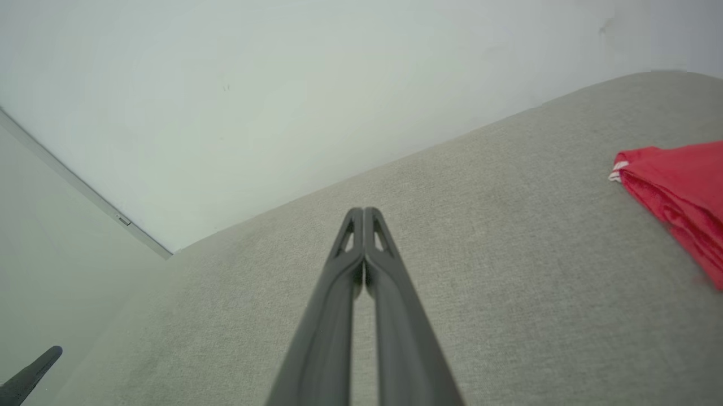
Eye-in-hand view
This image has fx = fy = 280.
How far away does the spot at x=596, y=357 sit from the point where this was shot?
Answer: Roughly 161 mm.
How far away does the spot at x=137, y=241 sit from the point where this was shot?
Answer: Roughly 968 mm.
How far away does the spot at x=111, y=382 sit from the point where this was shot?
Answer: Roughly 379 mm.
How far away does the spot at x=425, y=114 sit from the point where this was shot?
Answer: Roughly 619 mm.
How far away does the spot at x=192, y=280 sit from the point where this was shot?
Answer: Roughly 499 mm.
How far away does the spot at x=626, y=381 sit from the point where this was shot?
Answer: Roughly 147 mm.
